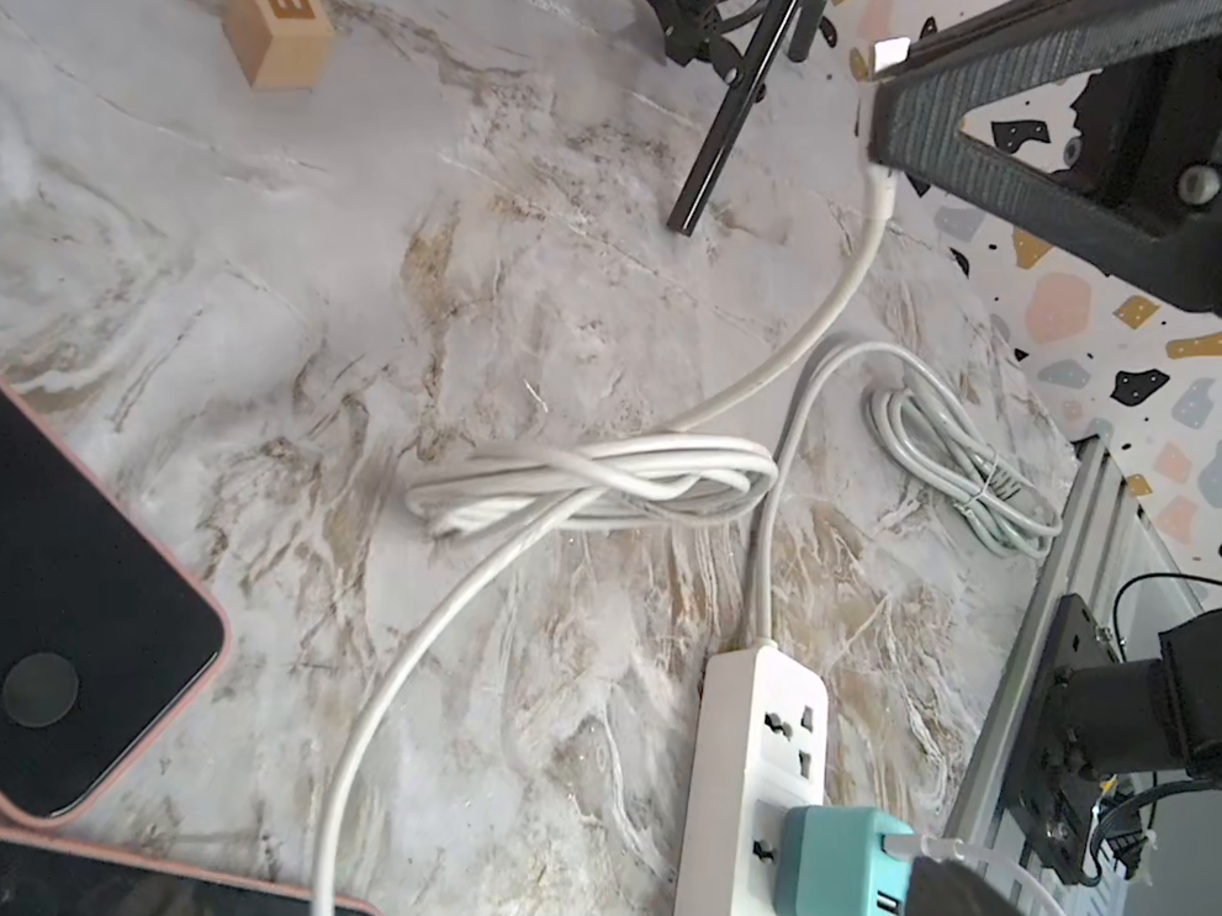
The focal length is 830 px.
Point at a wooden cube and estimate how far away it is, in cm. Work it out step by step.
Position in the image: (280, 33)
Edges: (225, 30), (333, 30)
Apparent span = 333 - 225 = 108 px
Physical span ≈ 4.5 cm
Depth = focal length · physical span / apparent span = 830 · 4.5 / 108 = 34.6 cm
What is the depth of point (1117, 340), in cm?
74.0
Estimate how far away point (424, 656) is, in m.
0.308
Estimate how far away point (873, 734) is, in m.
0.443
